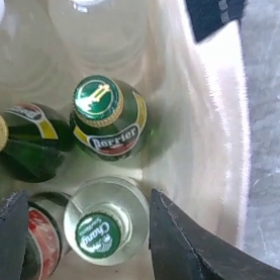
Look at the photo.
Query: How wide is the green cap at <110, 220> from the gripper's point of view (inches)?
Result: 1.0 inches.
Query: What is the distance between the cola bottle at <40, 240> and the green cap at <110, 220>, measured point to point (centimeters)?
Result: 4.6 centimeters.
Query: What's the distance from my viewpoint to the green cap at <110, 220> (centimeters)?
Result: 23.5 centimeters.
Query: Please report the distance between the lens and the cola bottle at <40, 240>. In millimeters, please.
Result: 246 millimeters.
